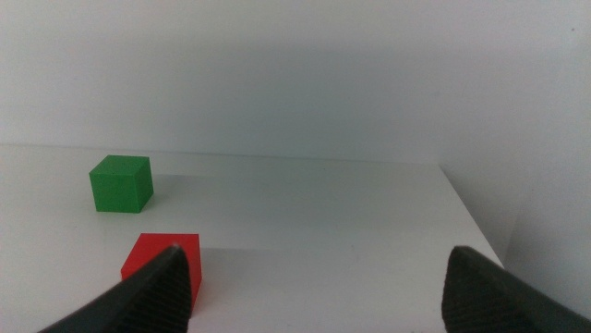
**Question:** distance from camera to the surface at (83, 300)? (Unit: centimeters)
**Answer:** About 35.5 cm.

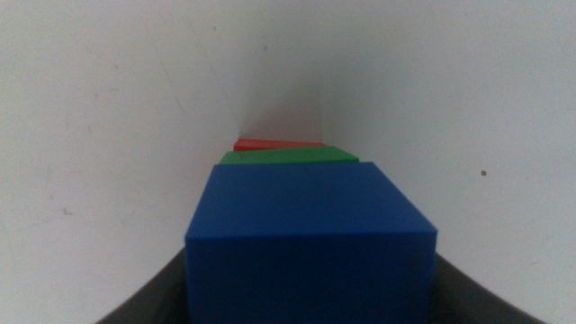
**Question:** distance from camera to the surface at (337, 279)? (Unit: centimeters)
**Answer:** About 9.1 cm.

